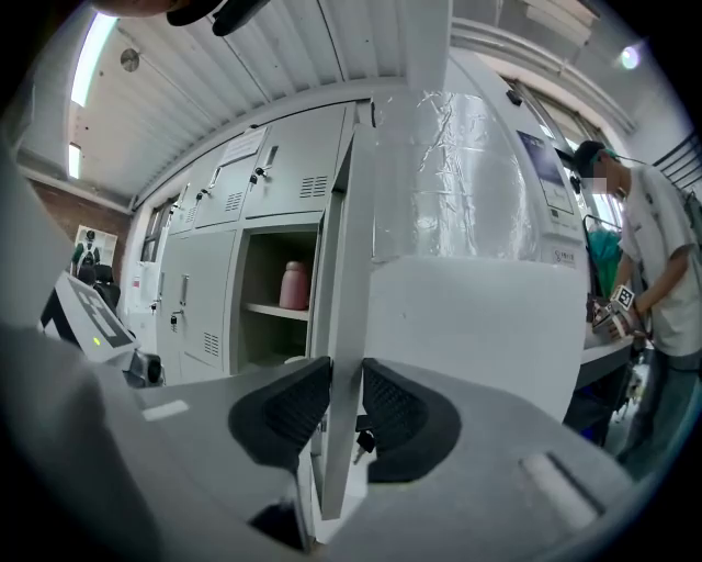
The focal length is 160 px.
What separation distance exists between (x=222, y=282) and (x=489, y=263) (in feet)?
2.05

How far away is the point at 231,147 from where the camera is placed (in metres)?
0.50

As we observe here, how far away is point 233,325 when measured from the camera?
39.6 cm

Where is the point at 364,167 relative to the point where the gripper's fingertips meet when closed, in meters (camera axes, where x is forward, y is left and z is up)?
(0.015, -0.021, 0.145)

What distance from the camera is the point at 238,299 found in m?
0.41

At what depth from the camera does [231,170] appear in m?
0.47

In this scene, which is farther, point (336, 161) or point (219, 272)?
point (219, 272)

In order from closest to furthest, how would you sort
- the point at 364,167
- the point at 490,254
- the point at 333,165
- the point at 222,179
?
the point at 364,167
the point at 490,254
the point at 333,165
the point at 222,179

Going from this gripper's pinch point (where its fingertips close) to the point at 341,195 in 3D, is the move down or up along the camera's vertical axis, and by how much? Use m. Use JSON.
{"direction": "up", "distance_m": 0.170}

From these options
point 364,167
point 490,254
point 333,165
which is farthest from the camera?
point 333,165

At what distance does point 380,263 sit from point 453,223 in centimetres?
21.1

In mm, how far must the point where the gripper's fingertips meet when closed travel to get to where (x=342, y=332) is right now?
17

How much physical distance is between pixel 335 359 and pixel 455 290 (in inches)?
8.77

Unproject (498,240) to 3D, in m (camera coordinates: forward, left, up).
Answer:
(0.289, -0.336, 0.084)

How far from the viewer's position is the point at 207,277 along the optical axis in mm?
425

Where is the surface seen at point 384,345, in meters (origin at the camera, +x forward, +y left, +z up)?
(0.252, -0.059, -0.107)

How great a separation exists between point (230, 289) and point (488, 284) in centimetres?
57.8

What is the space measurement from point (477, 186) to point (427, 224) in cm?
18.0

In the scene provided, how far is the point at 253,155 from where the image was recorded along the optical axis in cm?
45.7

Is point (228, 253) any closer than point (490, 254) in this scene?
No

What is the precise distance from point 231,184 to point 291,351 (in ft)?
2.25

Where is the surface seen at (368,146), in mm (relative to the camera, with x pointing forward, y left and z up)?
(123, -18, 117)

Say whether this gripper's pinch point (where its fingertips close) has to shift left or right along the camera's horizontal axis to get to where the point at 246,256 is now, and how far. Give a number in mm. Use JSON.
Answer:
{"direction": "left", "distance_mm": 283}

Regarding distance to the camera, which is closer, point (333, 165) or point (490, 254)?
point (490, 254)

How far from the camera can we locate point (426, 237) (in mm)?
331

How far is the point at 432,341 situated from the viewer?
235 millimetres

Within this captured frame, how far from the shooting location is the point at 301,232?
405mm
